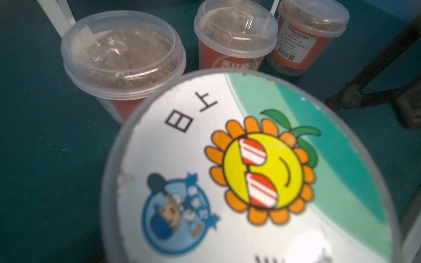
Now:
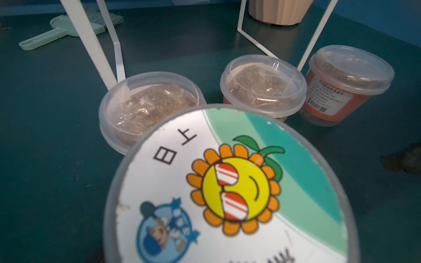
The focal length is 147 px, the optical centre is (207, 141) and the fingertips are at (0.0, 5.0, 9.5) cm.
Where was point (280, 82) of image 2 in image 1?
[254, 22]
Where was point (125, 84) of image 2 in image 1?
[86, 25]
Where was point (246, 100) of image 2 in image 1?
[223, 41]
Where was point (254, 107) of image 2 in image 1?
[231, 47]
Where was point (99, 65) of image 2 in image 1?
[47, 7]
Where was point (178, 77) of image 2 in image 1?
[150, 18]
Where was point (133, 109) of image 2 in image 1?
[103, 49]
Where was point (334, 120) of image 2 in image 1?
[302, 68]
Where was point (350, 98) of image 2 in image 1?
[314, 43]
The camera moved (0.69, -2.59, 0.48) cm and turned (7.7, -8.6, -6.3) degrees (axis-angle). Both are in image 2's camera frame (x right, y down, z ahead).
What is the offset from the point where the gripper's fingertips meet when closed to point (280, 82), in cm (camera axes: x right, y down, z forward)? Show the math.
Same point in image 1: (254, 22)
Lens distortion: small, but non-square pixels can throw off triangulation
Depth ≈ 13.3 cm
Right of the camera ≈ 6.6 cm
Down from the camera ≈ -5.0 cm
From the fingertips = (right, down, depth) - fingertips = (6.6, -5.0, 13.3) - (0.0, 5.0, 9.5) = (6.6, -10.0, 3.8) cm
Between the fingers? no
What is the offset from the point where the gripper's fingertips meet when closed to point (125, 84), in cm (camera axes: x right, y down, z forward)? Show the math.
Same point in image 1: (86, 25)
Lens distortion: small
Without the rotation = (86, 25) rotated by (-7.7, 8.6, 6.3) degrees = (137, 54)
Parallax in y = 54 - 84 = -30 px
Pixels from centre = 54 - 141 = -87 px
Depth = (focal length · move down - pixels from centre · move ahead) / parallax = (147 · (-2.59) - (-87) · 0.48) / (-30) = (-380.73 - (-41.76)) / (-30) = -338.97 / (-30) = 11.3 cm
Right of the camera ≈ -6.3 cm
Down from the camera ≈ -4.1 cm
From the fingertips = (right, down, depth) - fingertips = (-6.3, -4.1, 11.3) - (0.0, 5.0, 9.5) = (-6.3, -9.1, 1.8) cm
Between the fingers? no
